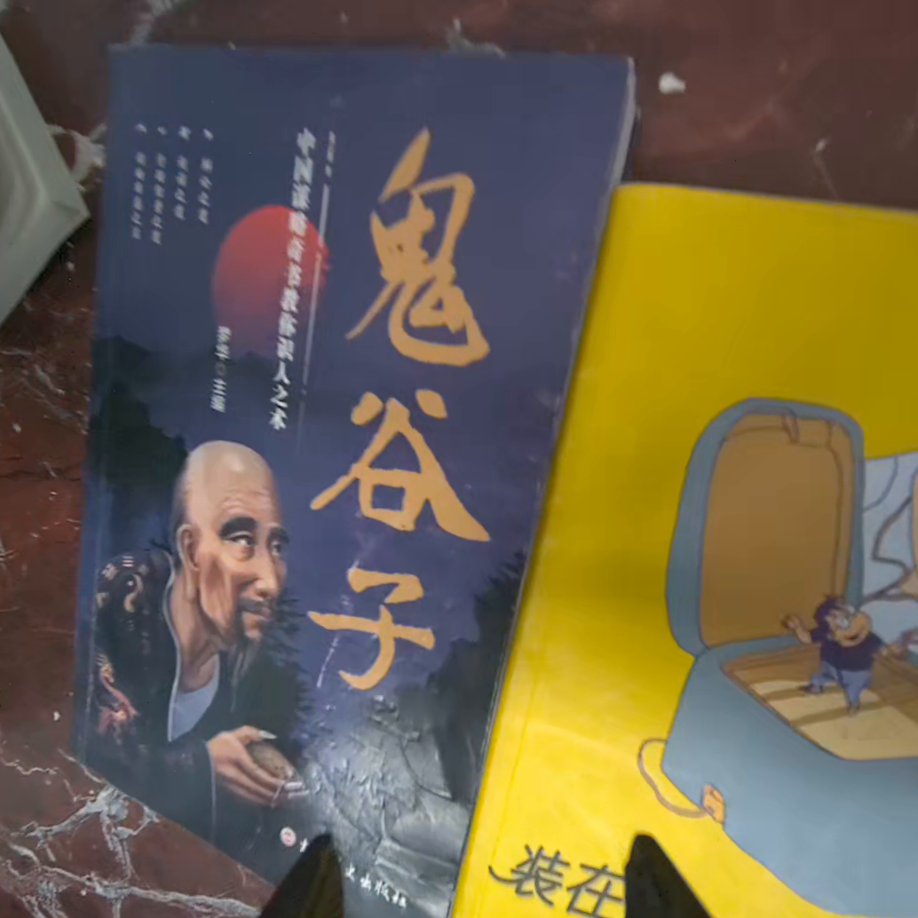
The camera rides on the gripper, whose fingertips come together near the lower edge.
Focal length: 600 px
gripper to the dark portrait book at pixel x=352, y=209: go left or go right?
Left
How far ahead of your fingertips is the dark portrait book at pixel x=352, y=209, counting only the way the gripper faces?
Roughly 4.0 inches
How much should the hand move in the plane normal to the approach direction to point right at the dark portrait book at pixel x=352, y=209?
Left: 1.3 inches, up: 3.4 inches
